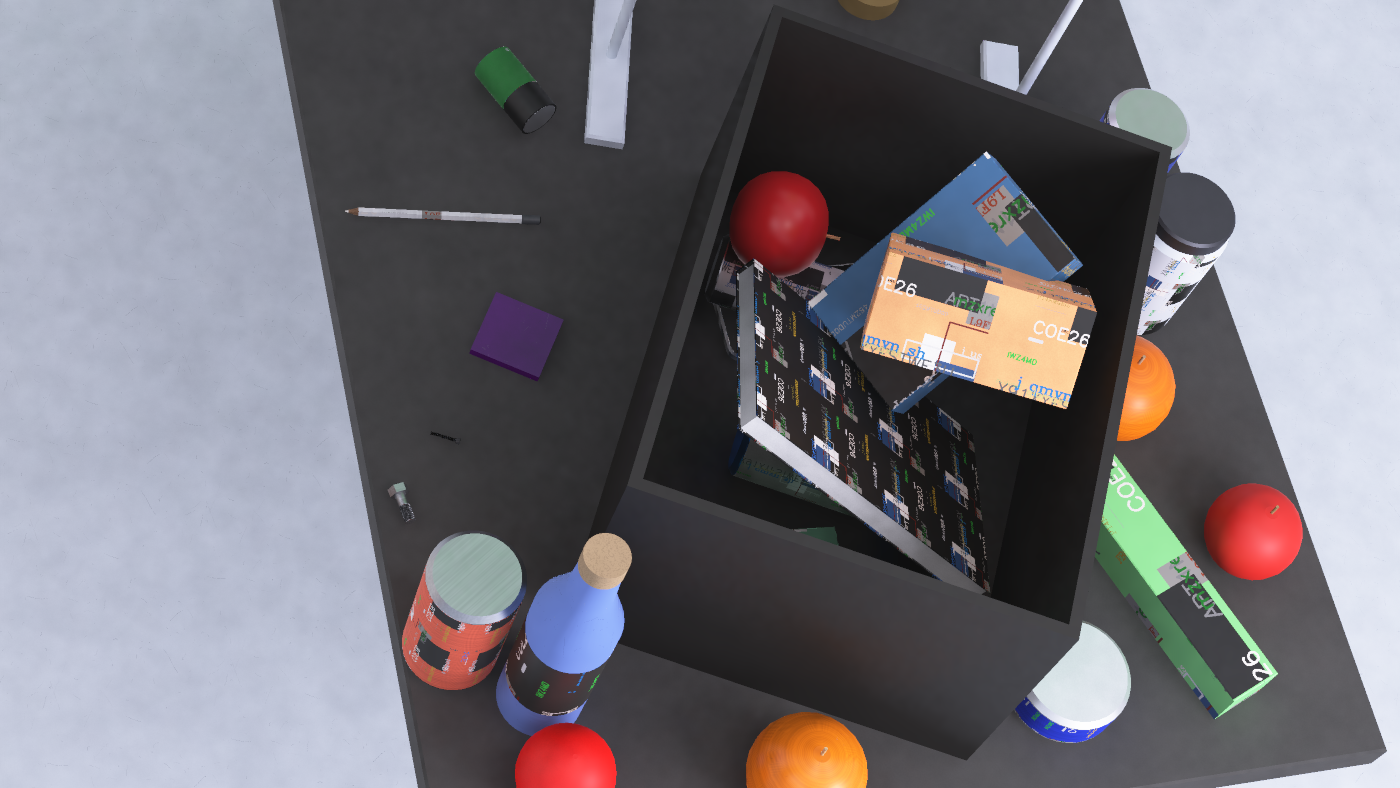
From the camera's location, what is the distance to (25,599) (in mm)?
2396

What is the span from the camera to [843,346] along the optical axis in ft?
5.796

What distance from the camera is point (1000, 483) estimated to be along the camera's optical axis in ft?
6.225

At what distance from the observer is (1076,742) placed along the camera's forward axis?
1809 mm

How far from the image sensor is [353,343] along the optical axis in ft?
6.001

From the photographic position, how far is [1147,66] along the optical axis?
303.1cm

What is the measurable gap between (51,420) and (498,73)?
2.564ft

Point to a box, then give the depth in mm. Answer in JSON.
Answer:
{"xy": [1177, 600], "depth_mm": 1845}

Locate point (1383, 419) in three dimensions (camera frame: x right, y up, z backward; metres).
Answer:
(0.768, -0.029, -2.866)

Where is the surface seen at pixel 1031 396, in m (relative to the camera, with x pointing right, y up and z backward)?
(0.216, -0.002, -1.664)

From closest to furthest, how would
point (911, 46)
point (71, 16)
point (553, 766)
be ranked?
point (553, 766) < point (911, 46) < point (71, 16)

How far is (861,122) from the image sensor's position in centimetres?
185.5

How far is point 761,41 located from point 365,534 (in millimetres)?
907

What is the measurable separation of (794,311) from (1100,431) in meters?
0.226

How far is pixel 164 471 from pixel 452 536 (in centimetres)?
92.3

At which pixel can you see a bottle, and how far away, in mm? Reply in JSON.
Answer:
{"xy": [566, 639], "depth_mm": 1592}

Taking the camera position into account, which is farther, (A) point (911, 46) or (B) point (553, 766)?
(A) point (911, 46)

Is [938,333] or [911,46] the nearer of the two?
[938,333]

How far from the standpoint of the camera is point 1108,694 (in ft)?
5.898
